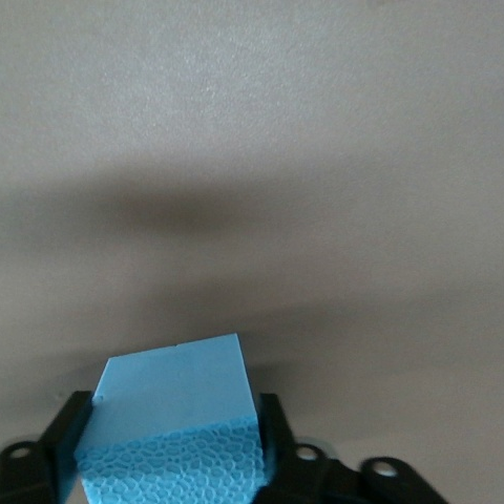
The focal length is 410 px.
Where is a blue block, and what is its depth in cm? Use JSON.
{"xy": [170, 436], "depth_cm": 12.4}
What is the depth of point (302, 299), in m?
0.181
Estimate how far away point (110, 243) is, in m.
0.170
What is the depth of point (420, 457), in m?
0.208
